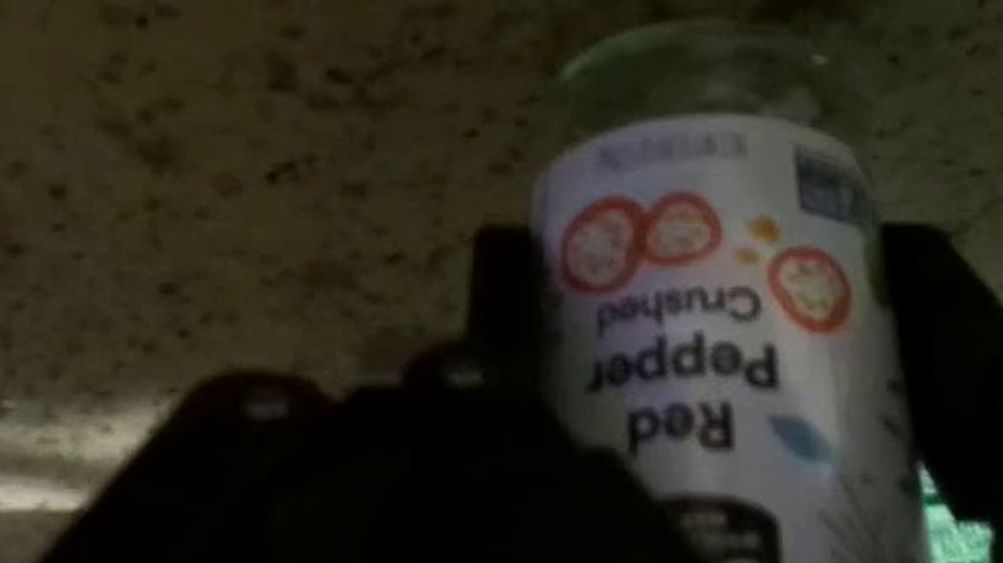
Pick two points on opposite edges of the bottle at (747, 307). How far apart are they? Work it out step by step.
Actual span: about 3.9 cm
Edges: (555, 338), (883, 286)
Apparent span = sqrt((883 - 555)^2 + (338 - 286)^2) = 332 px
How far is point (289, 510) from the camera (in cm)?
11.0
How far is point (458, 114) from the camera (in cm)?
19.1
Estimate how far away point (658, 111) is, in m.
0.152
